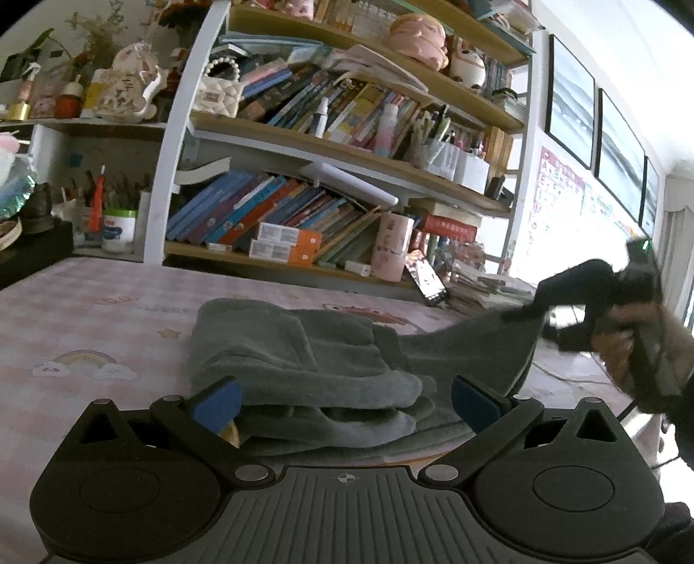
[request] How far back from the lens is the phone at (427, 278)? No need to be exact.
[reply] 0.85 metres
[request] How far back from the lens is pixel (531, 466)? No need to be exact.
[reply] 0.05 metres
[request] Please tell me the depth of pixel (316, 102) as seen from the camera. No need to be exact.
[reply] 0.69 metres
[request] What's the camera depth reading for the bookshelf at (289, 155)? No need to be exact.
[reply] 0.75 metres
[request] At what distance from the camera does pixel (345, 74) appear? No need to be exact.
[reply] 0.68 metres
[request] Estimate the distance from the camera to pixel (280, 291). No need to be exact.
[reply] 0.62 metres
